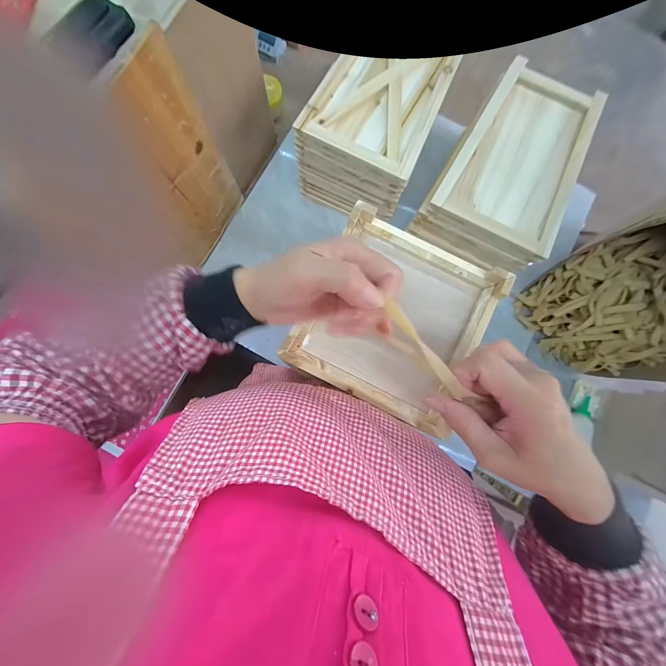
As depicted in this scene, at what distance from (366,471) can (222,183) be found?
66.4 centimetres

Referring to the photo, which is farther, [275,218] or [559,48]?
[559,48]

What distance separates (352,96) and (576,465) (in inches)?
26.34

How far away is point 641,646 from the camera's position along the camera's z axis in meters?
0.213

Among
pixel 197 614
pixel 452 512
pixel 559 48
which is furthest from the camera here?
pixel 559 48

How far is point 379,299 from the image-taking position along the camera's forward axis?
18.8 centimetres

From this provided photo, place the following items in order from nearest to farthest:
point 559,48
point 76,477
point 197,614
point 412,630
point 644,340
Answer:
point 197,614, point 412,630, point 76,477, point 644,340, point 559,48

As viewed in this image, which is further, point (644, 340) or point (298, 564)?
point (644, 340)

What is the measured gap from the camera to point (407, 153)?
52.6 centimetres

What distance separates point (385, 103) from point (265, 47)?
0.500 meters

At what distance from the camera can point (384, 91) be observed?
1.798 ft

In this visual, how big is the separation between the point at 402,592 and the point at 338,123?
26.23 inches

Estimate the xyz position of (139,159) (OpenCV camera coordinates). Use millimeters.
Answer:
(-293, -263, 425)

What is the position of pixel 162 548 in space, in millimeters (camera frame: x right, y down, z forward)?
(-78, 99, 129)

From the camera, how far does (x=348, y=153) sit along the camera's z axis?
53.1 centimetres

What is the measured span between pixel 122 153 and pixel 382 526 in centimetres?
55.6

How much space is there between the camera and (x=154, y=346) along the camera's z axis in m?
0.226

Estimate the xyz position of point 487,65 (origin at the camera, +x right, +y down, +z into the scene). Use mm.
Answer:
(434, -751, 788)

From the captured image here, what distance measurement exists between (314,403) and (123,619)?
144 mm

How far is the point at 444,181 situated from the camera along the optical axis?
0.540 meters

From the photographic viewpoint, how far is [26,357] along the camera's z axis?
8.37 inches

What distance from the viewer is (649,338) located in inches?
21.04

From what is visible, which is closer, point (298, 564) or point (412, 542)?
point (298, 564)
